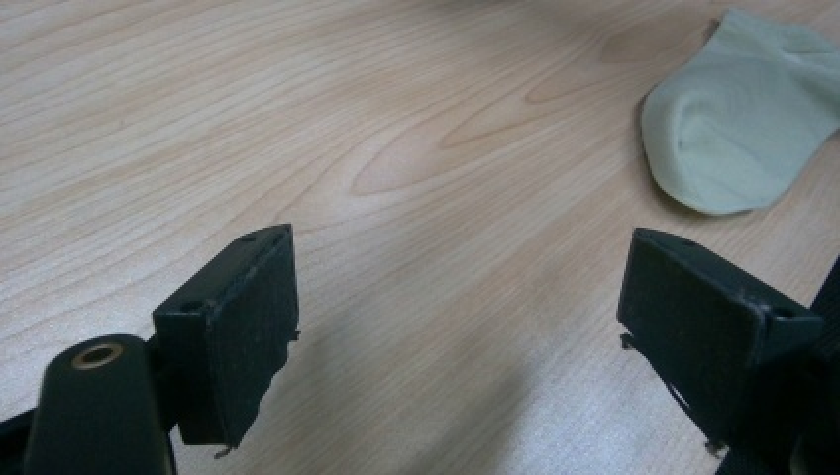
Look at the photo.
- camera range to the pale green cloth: 18.8 centimetres
